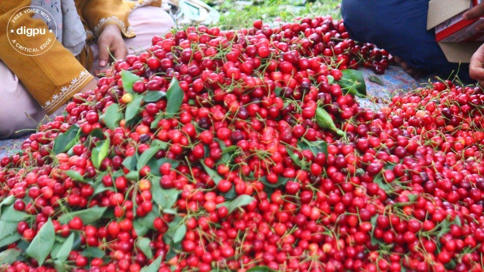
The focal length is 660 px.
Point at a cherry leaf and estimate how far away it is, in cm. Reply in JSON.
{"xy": [42, 242], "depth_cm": 110.2}
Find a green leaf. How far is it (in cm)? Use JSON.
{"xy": [84, 214], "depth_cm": 111.8}
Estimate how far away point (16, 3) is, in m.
1.513
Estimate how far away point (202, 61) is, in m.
1.232
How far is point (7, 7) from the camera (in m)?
1.508
